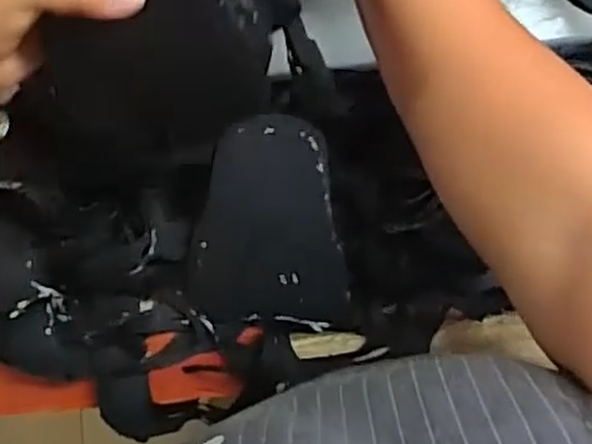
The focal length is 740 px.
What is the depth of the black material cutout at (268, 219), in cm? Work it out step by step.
Endpoints: (268, 114), (268, 315)
Actual size ≈ 13.5 cm
Size in pixels = 315 - 114 = 201 px
Distance = focal length × actual size / size in pixels = 740 × 13.5 / 201 = 49.7 cm
